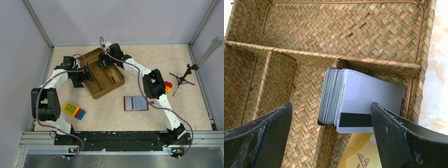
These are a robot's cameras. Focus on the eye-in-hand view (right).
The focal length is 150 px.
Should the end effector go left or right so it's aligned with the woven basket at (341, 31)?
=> right
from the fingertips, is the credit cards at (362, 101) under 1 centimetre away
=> Nope.
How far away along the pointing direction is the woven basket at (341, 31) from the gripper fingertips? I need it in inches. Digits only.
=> 4.9
